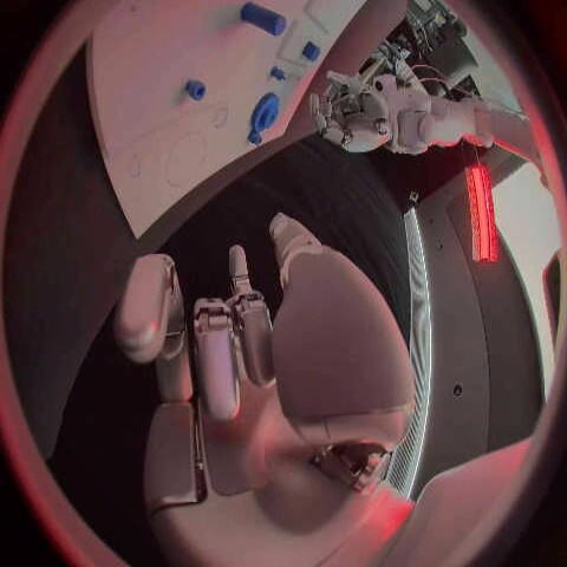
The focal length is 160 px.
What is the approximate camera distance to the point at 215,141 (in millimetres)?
179

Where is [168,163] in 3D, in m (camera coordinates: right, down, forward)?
(-0.124, -0.107, 0.133)

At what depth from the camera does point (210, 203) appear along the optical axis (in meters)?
0.309

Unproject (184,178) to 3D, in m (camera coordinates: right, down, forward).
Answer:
(-0.128, -0.113, 0.177)

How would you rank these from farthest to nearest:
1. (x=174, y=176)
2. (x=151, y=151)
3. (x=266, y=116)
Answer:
(x=266, y=116) > (x=174, y=176) > (x=151, y=151)

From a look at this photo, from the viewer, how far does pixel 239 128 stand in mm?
201

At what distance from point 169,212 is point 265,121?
19.5cm

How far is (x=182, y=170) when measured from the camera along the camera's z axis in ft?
0.533

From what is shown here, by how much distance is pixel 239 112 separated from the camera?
173mm

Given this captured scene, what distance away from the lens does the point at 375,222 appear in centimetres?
135.2

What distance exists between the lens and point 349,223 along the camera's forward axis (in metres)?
1.104

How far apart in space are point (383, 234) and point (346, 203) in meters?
0.564

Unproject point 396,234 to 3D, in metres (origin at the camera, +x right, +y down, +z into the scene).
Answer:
(1.432, -0.473, 1.606)

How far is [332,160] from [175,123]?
1.532 m

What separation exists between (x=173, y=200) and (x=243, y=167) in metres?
0.215

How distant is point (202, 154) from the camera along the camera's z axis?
0.175m

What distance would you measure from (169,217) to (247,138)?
17.7 centimetres

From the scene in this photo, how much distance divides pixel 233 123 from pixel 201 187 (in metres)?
0.111

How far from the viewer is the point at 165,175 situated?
142 millimetres

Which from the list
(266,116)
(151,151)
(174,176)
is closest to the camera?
(151,151)

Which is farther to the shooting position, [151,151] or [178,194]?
[178,194]

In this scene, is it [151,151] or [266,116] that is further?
[266,116]
